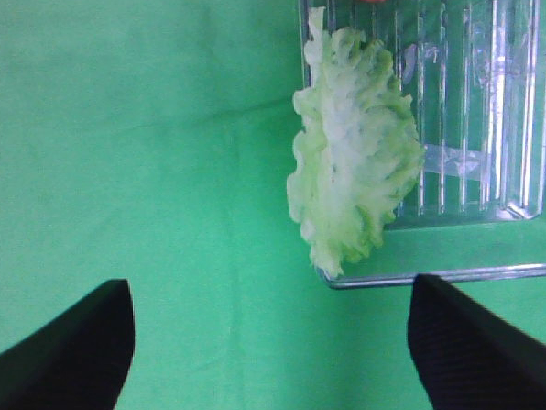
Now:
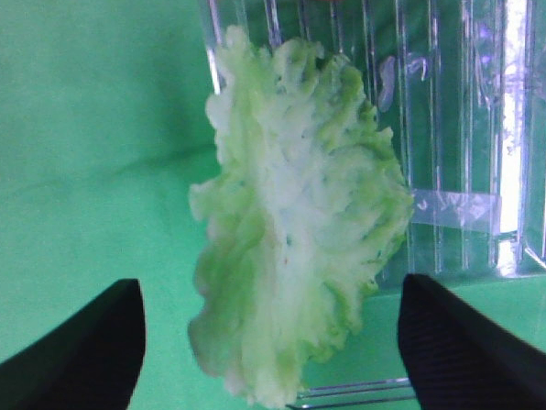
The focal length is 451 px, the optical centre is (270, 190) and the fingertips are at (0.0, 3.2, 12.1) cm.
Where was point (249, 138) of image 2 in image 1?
[318, 88]
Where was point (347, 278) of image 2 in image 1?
[373, 206]
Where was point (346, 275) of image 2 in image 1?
[372, 204]
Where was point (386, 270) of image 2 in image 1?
[402, 205]
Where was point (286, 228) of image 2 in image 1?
[333, 159]
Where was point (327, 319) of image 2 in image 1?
[357, 232]
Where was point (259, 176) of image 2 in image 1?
[321, 115]
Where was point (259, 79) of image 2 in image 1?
[323, 52]
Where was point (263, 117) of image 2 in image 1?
[323, 77]
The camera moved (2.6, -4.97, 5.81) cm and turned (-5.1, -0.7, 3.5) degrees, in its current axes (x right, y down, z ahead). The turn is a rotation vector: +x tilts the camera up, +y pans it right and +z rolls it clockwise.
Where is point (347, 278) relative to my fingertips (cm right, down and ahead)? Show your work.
Same point in image 1: (373, 206)
Lens distortion: small
Without the rotation = (373, 206) rotated by (5.1, 0.7, -3.5) degrees = (379, 159)
Parallax in y = 159 - 278 = -119 px
Pixels from centre = 159 - 190 = -31 px
Depth = (focal length · move down - pixels from centre · move ahead) / parallax = (451 · (-4.97) - (-31) · 5.81) / (-119) = (-2241.47 - (-180.11)) / (-119) = -2061.36 / (-119) = 17.3 cm
Right of the camera = (x - centre x) · depth / focal length = (347 - 270) · 17.3 / 451 = 3.0 cm
Down from the camera = (y - centre y) · depth / focal length = (278 - 190) · 17.3 / 451 = 3.4 cm
From the fingertips = (right, down, depth) - fingertips = (3.0, 3.4, 17.3) - (0.0, 3.2, 12.1) = (3.0, 0.2, 5.2) cm
Between the fingers? no
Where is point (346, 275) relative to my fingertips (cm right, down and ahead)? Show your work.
Same point in image 1: (372, 204)
Lens distortion: small
Without the rotation = (372, 204) rotated by (5.1, 0.7, -3.5) degrees = (377, 157)
Parallax in y = 157 - 275 = -118 px
Pixels from centre = 157 - 190 = -33 px
Depth = (focal length · move down - pixels from centre · move ahead) / parallax = (451 · (-4.97) - (-33) · 5.81) / (-118) = (-2241.47 - (-191.73)) / (-118) = -2049.74 / (-118) = 17.4 cm
Right of the camera = (x - centre x) · depth / focal length = (346 - 270) · 17.4 / 451 = 2.9 cm
Down from the camera = (y - centre y) · depth / focal length = (275 - 190) · 17.4 / 451 = 3.3 cm
From the fingertips = (right, down, depth) - fingertips = (2.9, 3.3, 17.4) - (0.0, 3.2, 12.1) = (2.9, 0.1, 5.3) cm
Between the fingers? no
